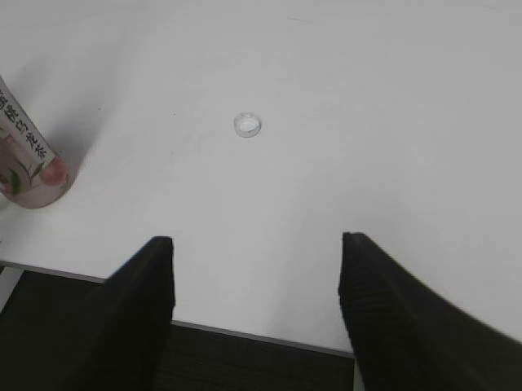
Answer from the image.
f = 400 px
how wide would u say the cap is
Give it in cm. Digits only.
3.3
